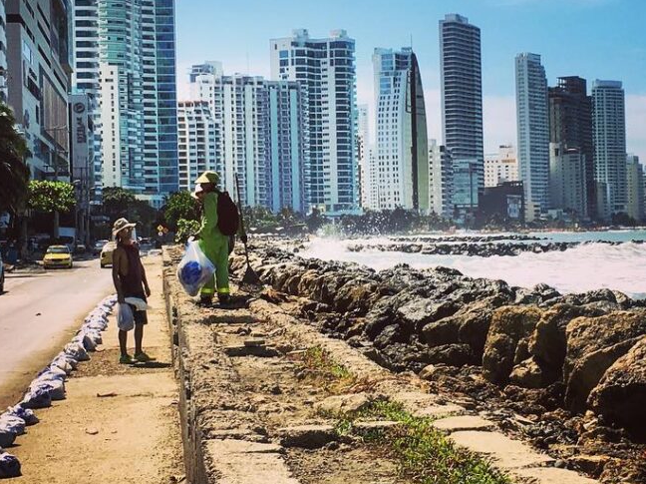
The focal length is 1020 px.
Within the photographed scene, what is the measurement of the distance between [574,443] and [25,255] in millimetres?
71053

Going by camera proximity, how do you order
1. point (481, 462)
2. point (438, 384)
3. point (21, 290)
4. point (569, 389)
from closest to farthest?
point (481, 462)
point (569, 389)
point (438, 384)
point (21, 290)

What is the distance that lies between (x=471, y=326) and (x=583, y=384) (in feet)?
11.8

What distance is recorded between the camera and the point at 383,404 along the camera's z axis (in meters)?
6.44

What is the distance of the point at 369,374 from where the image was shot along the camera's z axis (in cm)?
786

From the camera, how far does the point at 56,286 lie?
34.6 meters

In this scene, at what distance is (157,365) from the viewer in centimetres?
1239

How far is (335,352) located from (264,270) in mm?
19942

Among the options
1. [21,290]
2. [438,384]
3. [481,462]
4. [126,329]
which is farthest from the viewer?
[21,290]

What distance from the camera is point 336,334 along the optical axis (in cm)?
1403

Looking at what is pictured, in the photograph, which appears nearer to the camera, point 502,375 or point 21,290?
point 502,375

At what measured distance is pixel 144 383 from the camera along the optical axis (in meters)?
10.8

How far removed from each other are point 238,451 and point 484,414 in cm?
294

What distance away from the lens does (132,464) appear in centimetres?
706

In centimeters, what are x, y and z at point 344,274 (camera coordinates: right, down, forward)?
(45, 69, 2141)

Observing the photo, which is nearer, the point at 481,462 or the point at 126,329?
the point at 481,462

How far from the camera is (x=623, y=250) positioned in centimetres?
6866

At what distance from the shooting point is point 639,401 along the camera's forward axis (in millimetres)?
7100

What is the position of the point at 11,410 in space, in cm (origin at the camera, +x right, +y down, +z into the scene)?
(-257, 139, 855)

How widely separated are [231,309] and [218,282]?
2.18 ft

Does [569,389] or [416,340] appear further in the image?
[416,340]

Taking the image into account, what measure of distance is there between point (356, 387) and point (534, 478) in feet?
10.3

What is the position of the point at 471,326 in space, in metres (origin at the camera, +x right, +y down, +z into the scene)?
(1.68, 0.96, 11.63)
